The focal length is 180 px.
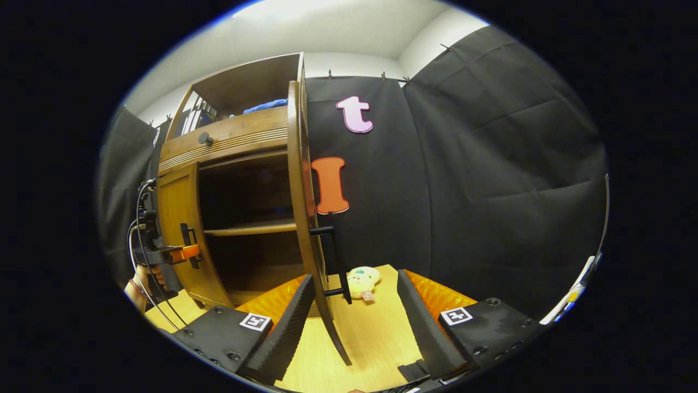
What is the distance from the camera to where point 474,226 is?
0.686m

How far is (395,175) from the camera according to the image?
98.9 centimetres

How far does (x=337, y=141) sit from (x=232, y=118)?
62.8cm

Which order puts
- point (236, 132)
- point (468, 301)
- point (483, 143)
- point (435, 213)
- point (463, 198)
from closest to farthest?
point (468, 301) < point (236, 132) < point (483, 143) < point (463, 198) < point (435, 213)

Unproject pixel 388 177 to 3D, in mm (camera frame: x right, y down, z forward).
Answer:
(220, -151, 986)

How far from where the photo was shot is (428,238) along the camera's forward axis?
970mm

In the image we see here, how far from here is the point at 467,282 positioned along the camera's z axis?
0.673m

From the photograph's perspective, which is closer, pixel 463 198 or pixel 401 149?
pixel 463 198

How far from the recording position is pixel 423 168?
1001 mm

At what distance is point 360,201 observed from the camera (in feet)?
3.167

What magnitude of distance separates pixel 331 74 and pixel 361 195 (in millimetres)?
1126

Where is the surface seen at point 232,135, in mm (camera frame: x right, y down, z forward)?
(-355, -223, 403)

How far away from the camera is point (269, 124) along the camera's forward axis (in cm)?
42.5

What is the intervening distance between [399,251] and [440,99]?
110.2 cm

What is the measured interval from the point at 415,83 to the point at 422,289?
146.5cm

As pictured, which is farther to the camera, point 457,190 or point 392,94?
point 392,94

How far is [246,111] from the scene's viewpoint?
0.460 m

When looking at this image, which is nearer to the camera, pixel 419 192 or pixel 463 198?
pixel 463 198

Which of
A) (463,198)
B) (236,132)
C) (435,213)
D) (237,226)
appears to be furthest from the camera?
(435,213)

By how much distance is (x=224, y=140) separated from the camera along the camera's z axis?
0.397 m

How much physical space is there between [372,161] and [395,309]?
846mm

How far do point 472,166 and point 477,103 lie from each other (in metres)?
0.393

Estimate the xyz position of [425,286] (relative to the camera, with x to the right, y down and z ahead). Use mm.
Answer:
(55, 71, 106)
